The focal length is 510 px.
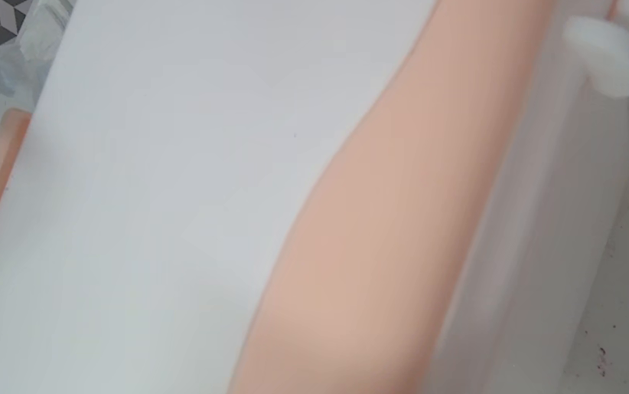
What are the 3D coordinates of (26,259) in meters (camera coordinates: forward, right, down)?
(0.140, -0.082, 0.017)

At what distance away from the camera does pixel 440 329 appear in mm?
82

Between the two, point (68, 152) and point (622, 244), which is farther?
point (622, 244)

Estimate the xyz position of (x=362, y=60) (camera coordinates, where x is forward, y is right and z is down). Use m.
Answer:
(0.095, 0.009, -0.023)

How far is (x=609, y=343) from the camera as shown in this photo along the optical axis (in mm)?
201

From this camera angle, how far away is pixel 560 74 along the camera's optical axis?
0.300 feet

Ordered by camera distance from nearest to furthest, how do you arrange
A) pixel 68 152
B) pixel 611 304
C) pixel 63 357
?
pixel 63 357
pixel 68 152
pixel 611 304

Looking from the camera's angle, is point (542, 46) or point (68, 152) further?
point (68, 152)

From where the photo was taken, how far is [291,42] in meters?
0.106

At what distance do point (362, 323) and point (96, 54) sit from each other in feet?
0.373

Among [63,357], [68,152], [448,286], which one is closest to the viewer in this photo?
[448,286]

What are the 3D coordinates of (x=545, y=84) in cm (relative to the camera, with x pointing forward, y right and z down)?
(8.9, 3.8, -1.7)

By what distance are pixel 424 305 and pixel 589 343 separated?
15.5cm

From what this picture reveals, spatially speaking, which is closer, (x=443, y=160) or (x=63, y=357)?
(x=443, y=160)

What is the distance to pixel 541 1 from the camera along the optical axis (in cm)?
8.7

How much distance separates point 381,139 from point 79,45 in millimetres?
112

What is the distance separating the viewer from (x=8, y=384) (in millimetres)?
128

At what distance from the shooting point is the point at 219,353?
0.307 feet

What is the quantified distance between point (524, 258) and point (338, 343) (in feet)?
0.121

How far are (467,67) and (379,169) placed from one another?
0.021 metres

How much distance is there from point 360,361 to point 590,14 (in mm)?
68

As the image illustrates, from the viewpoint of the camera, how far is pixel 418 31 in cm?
9.2

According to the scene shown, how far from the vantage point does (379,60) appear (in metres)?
0.094
